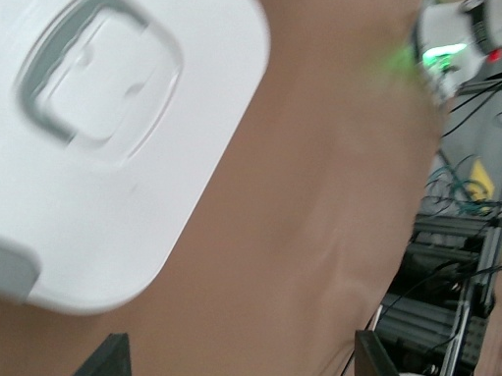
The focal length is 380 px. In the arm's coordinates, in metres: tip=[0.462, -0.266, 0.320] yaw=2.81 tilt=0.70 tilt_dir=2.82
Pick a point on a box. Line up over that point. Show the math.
Box: at (178, 202)
Spot straight below the gripper: (110, 261)
Gap right in the image ≈ 0.063 m
Gap up in the image ≈ 0.043 m
Image right, in the arm's axes = (cos(yaw), sin(yaw)) = (cos(2.81), sin(2.81)) = (-0.946, 0.326)
Image up, in the arm's axes = (-sin(yaw), cos(yaw)) = (-0.326, -0.946)
Move = gap right * image right + gap up * image up = 0.063 * (-0.946, 0.326) + 0.043 * (-0.326, -0.946) = (-0.074, -0.020) m
Goal = tip + move = (0.462, -0.266) + (-0.074, -0.020) = (0.388, -0.286) m
Length of the move = sqrt((-0.074)^2 + (-0.020)^2) = 0.077 m
Lined up already (within 0.02 m)? 0.077 >= 0.02, so no
